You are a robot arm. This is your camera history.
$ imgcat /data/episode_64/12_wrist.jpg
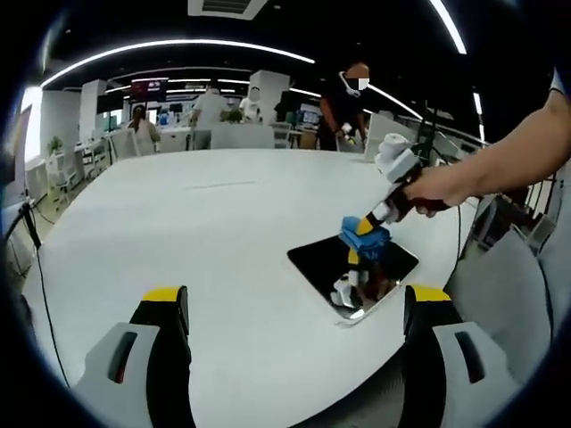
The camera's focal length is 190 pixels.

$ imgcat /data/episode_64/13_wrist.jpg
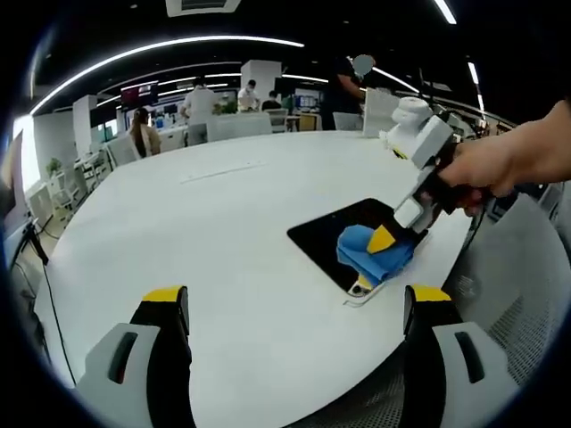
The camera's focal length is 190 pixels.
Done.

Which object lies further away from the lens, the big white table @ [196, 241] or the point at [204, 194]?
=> the point at [204, 194]
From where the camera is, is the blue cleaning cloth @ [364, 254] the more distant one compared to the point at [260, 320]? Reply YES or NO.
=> YES
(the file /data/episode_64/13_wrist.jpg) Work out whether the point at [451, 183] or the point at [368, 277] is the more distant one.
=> the point at [368, 277]
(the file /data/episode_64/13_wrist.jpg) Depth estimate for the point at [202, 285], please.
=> approximately 0.21 meters
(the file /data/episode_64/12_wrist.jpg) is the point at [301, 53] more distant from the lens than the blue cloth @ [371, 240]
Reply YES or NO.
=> YES
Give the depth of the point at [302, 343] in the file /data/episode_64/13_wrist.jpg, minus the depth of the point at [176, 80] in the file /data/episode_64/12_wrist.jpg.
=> -4.22 meters
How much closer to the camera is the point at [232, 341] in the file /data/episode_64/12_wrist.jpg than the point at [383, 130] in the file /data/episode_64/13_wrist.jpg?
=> 1.16 meters
